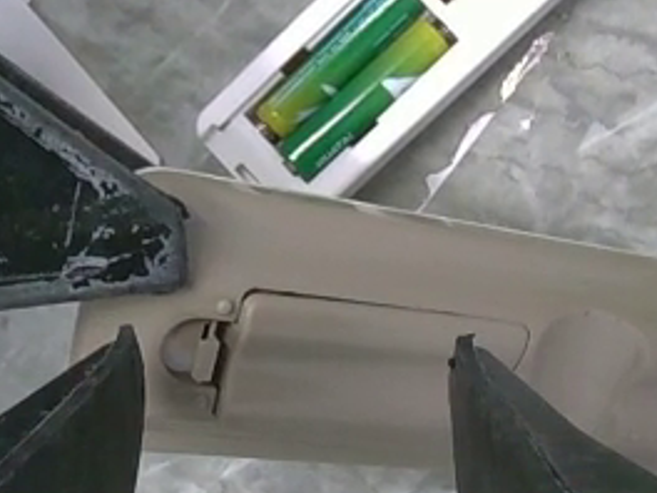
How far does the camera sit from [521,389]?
0.12 meters

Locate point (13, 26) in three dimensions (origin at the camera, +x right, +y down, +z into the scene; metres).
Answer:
(-0.079, -0.055, 0.245)

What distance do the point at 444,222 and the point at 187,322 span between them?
50 millimetres

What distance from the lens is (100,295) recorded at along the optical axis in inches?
5.93

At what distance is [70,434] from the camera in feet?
0.36

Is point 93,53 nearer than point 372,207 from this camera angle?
No

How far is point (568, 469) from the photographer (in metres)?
0.10

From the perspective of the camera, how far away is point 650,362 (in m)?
0.20

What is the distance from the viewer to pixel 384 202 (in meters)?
0.23

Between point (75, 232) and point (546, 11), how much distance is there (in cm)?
11.9

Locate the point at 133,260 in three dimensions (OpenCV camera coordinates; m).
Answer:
(-0.030, 0.002, 0.152)

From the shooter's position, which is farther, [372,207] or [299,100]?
[299,100]

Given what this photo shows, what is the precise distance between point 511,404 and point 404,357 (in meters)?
0.06

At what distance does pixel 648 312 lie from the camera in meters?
0.19

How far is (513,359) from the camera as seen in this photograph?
0.604 ft

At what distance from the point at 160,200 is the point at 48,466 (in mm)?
58

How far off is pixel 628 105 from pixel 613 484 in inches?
5.80

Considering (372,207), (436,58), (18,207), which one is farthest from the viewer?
(436,58)

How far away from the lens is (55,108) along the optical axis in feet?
0.51

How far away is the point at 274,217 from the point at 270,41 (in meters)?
0.08

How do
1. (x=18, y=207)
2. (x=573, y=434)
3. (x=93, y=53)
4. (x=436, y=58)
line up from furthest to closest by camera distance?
(x=93, y=53) > (x=436, y=58) > (x=18, y=207) > (x=573, y=434)

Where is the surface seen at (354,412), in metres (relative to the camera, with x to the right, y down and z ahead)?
(0.005, 0.030, 0.175)
